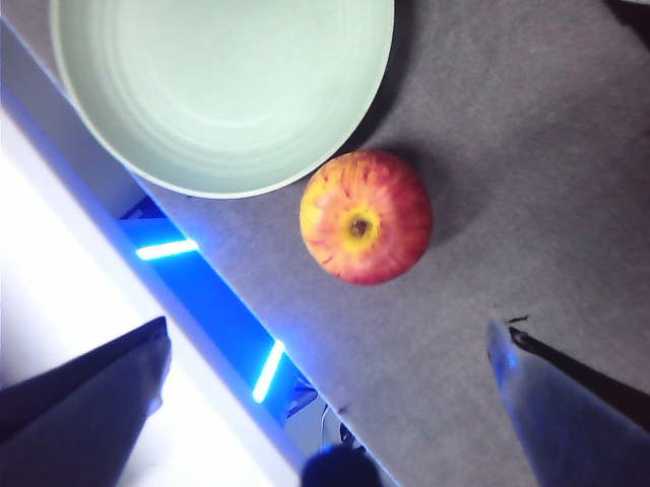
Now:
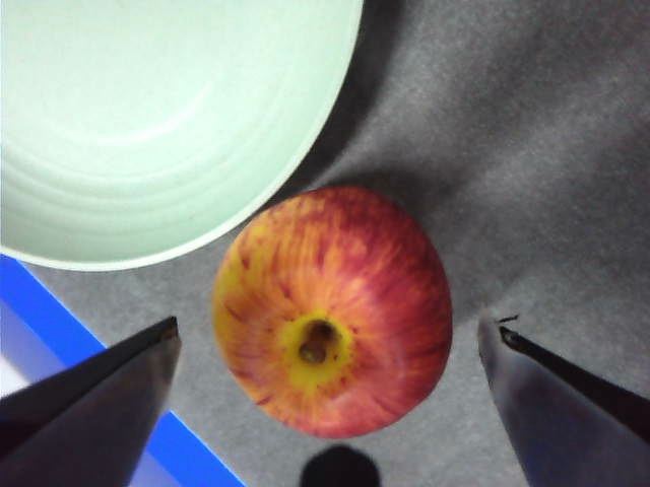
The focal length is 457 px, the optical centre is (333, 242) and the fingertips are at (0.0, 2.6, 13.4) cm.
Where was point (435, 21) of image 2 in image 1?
[428, 61]
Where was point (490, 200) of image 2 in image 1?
[458, 167]
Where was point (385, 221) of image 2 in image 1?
[398, 161]
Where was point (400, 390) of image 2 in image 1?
[403, 248]
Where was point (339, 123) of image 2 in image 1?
[370, 118]
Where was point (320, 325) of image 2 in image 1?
[360, 220]
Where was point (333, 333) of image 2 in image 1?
[368, 223]
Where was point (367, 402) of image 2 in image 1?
[385, 256]
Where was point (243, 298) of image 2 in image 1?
[323, 196]
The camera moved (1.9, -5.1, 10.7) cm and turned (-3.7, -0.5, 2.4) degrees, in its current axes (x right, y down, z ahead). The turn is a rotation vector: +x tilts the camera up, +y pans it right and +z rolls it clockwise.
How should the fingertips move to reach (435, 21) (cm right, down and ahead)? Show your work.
Same point in image 1: (428, 61)
Lens distortion: small
With the camera's turn undone = (428, 61) rotated by (3.7, 0.5, -2.4) degrees = (426, 21)
Shift in x = 426 − 435 = -9 px, too small to triangulate
Depth by eye ≈ 15.5 cm
Right of the camera = (x − centre x) × depth / focal length = (435 − 333) × 15.5 / 457 = 3.5 cm
Down from the camera = (y − centre y) × depth / focal length = (21 − 242) × 15.5 / 457 = -7.5 cm
Offset = (right, down, depth) − fingertips = (3.5, -7.5, 15.5) − (0.0, 2.6, 13.4) = (3.5, -10.1, 2.1) cm
Would closing now pinch that exact spot? no
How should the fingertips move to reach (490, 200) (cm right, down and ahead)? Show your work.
Same point in image 1: (458, 167)
Lens distortion: small
With the camera's turn undone = (458, 167) rotated by (3.7, 0.5, -2.4) degrees = (460, 131)
Shift in y = 131 − 200 = -69 px
Pixels from centre = 131 − 242 = -111 px
Depth = (focal length × move down − pixels from centre × move ahead) / shift = (457 × (-5.1) − (-111) × 10.7) / (-69) = (-2330.7 − (-1187.7)) / (-69) = -1143 / (-69) = 16.6 cm
Right of the camera = (x − centre x) × depth / focal length = (490 − 333) × 16.6 / 457 = 5.7 cm
Down from the camera = (y − centre y) × depth / focal length = (200 − 242) × 16.6 / 457 = -1.5 cm
Offset = (right, down, depth) − fingertips = (5.7, -1.5, 16.6) − (0.0, 2.6, 13.4) = (5.7, -4.1, 3.2) cm
Would closing now pinch that exact spot? no
